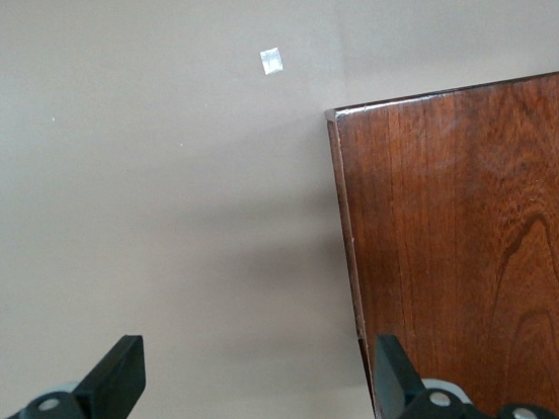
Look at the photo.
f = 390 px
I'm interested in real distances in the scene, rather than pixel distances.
The direct distance between the spot at pixel (246, 124) and the spot at pixel (160, 362) works out to 39.4 cm.
When the spot at pixel (160, 362) and the spot at pixel (445, 221) are compared by camera distance, the farther is the spot at pixel (160, 362).
From the viewpoint of this photo, the spot at pixel (522, 411) is 10.0 cm away.
In camera coordinates, the spot at pixel (333, 71) has a depth of 50.5 cm.
Looking through the camera, the spot at pixel (211, 180) is about 55.0 cm away.
Of the spot at pixel (246, 124) and the spot at pixel (515, 227), the camera is closer to the spot at pixel (515, 227).
Between the spot at pixel (515, 227) and the spot at pixel (445, 221), the distance is 6.0 cm.
